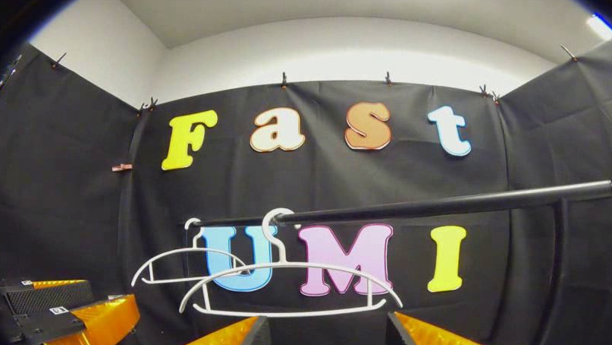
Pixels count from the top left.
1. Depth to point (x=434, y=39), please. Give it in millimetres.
1415 mm
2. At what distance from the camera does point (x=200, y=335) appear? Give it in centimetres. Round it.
75 cm
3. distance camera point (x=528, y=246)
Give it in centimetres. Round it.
66 cm
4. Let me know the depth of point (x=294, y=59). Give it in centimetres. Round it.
140 cm
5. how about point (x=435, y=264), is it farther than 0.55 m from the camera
Yes
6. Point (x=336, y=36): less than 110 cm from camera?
No
